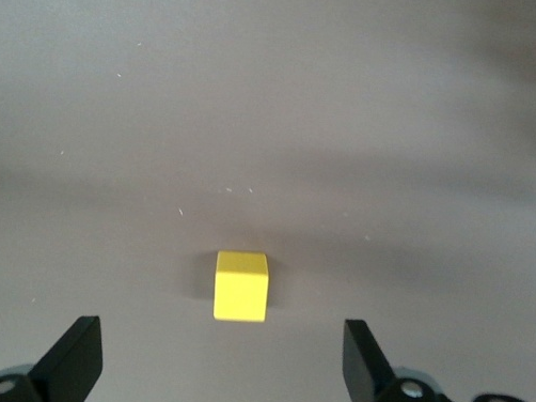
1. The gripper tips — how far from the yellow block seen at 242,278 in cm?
22.4 cm
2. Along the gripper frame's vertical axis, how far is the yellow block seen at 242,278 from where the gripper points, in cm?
down: 5.8 cm
